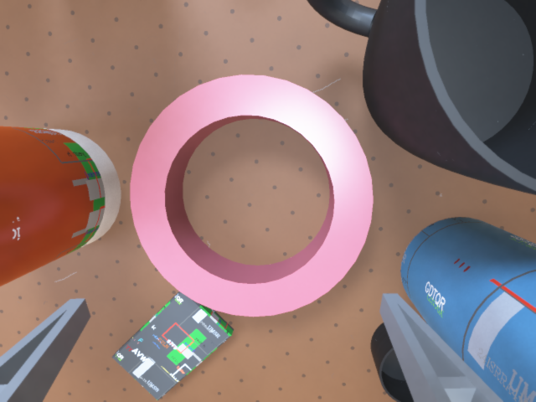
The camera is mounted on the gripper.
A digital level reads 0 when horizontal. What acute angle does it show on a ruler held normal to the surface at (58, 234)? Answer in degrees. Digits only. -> 0
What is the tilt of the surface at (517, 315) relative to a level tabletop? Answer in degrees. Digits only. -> 90
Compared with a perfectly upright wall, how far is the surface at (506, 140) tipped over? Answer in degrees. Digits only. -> 9
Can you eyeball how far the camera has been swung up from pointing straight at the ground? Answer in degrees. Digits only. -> 11
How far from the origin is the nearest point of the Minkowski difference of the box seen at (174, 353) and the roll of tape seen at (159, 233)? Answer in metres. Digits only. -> 0.008
